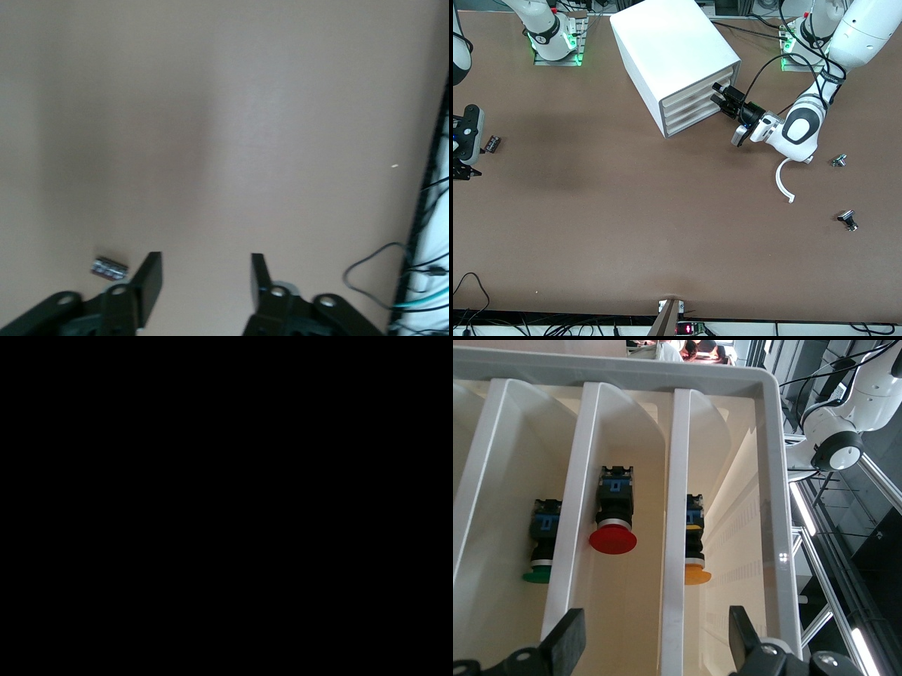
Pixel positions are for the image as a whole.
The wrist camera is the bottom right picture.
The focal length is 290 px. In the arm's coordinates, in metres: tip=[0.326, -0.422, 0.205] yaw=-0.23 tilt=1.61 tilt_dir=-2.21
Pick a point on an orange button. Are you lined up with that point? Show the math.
Orange button: at (695, 550)
Where the gripper would land if it went straight down: (658, 617)
Offset right in the picture ≈ -0.017 m (as if seen from straight overhead; perspective puts the point's pixel right of the landing spot)
Offset up in the picture ≈ -0.088 m (as if seen from straight overhead; perspective puts the point's pixel above the landing spot)
Picture right, in the arm's axes = (cos(yaw), sin(yaw)) = (cos(-0.23), sin(-0.23)) = (0.974, -0.228)
Picture up, in the arm's axes = (-sin(yaw), cos(yaw)) = (0.228, 0.974)
Move = offset right × picture right + offset up × picture up = -0.017 × (0.974, -0.228) + (-0.088) × (0.228, 0.974) = (-0.037, -0.082) m
Target = tip + move = (0.326, -0.422) + (-0.037, -0.082) = (0.289, -0.504) m
Distance to move = √((-0.037)² + (-0.082)²) = 0.090 m
Lined up (within 0.02 m)? 0.090 ≥ 0.02, so no
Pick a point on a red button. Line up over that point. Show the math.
Red button: at (613, 526)
Where the gripper would land if it went straight down: (658, 617)
Offset right in the picture ≈ 0.002 m
Offset up in the picture ≈ -0.088 m (as if seen from straight overhead; perspective puts the point's pixel above the landing spot)
Picture right, in the arm's axes = (cos(yaw), sin(yaw)) = (cos(-0.23), sin(-0.23)) = (0.974, -0.228)
Picture up, in the arm's axes = (-sin(yaw), cos(yaw)) = (0.228, 0.974)
Move = offset right × picture right + offset up × picture up = 0.002 × (0.974, -0.228) + (-0.088) × (0.228, 0.974) = (-0.018, -0.086) m
Target = tip + move = (0.326, -0.422) + (-0.018, -0.086) = (0.308, -0.508) m
Distance to move = √((-0.018)² + (-0.086)²) = 0.088 m
Lined up before moving (within 0.02 m)? 0.088 ≥ 0.02, so no
